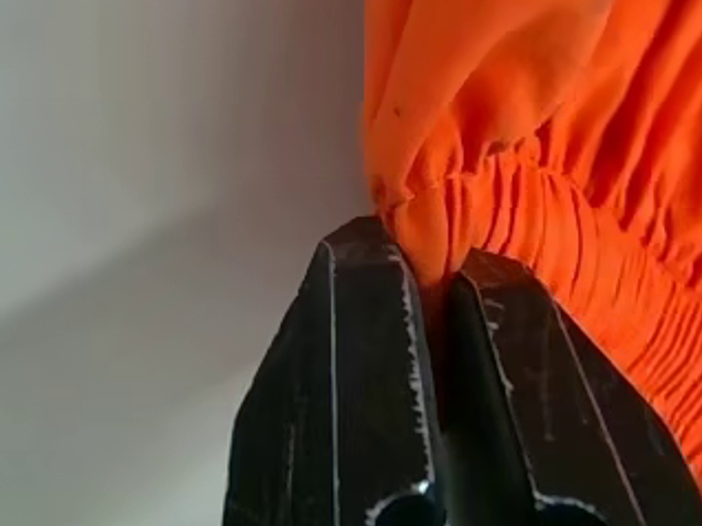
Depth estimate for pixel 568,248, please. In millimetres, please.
107 millimetres
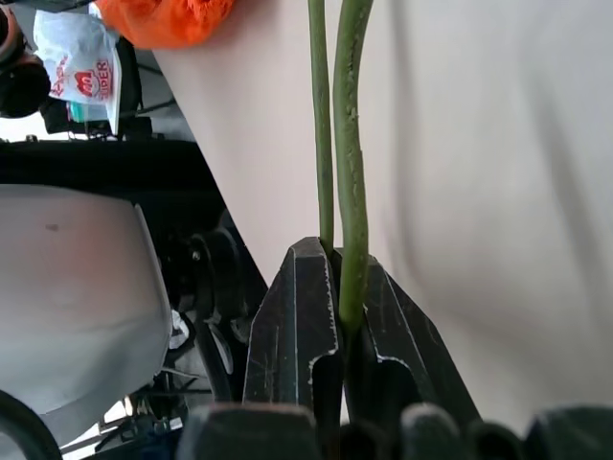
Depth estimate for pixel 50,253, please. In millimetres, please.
268 millimetres
